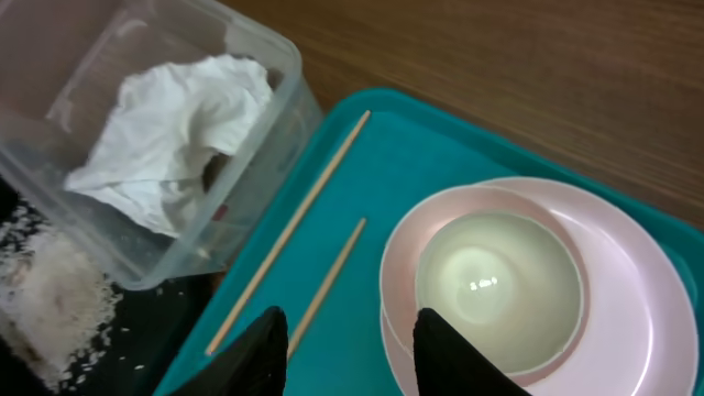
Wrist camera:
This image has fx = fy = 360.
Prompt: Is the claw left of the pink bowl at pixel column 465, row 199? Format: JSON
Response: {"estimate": true}

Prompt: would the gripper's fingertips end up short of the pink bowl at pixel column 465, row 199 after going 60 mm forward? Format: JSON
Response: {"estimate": true}

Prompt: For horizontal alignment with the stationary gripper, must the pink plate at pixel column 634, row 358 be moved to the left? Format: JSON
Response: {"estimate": true}

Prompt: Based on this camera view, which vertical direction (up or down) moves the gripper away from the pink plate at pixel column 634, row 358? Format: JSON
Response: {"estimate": "up"}

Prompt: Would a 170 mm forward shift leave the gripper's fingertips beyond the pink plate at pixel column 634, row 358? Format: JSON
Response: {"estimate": true}

